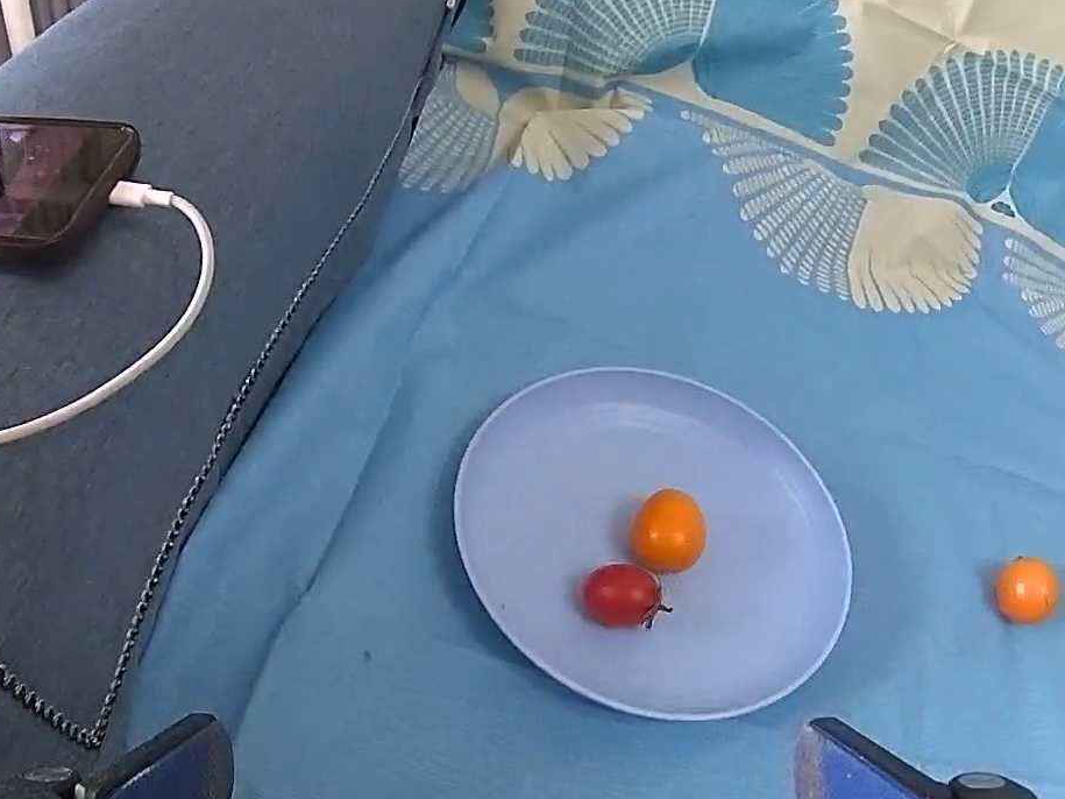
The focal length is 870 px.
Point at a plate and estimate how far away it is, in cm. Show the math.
Pixel: (789, 483)
Edge pixels: (477, 430), (826, 658)
Apparent span = sqrt((826 - 477)**2 + (658 - 430)**2) = 417 px
Real span ~ 19.3 cm
Distance from the camera = focal length * real span / apparent span = 870 * 19.3 / 417 = 40.3 cm
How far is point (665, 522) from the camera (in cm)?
38.8
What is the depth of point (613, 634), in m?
0.378
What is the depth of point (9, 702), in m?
0.226
